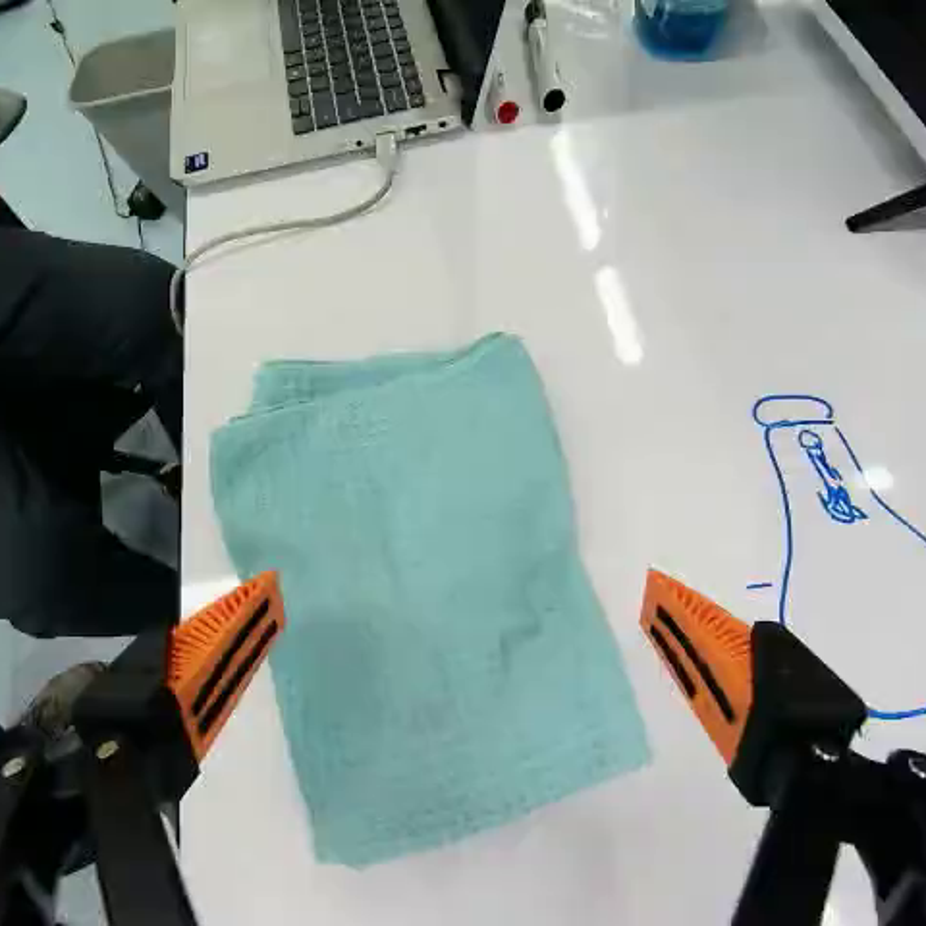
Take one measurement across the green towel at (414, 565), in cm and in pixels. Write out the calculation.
True size ~ 24.3 cm
Opposite edges: (354, 360), (490, 825)
Size in pixels = sqrt((490 - 354)**2 + (825 - 360)**2) = 484 px
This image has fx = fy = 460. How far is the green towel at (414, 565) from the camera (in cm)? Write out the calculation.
Distance from the camera = focal length * true size / size in pixels = 460 * 24.3 / 484 = 23.1 cm
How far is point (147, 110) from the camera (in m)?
1.066
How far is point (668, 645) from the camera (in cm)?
16.1
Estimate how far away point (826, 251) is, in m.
0.294
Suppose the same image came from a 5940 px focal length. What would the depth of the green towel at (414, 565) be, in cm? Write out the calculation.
Distance from the camera = focal length * true size / size in pixels = 5940 * 24.3 / 484 = 298.2 cm
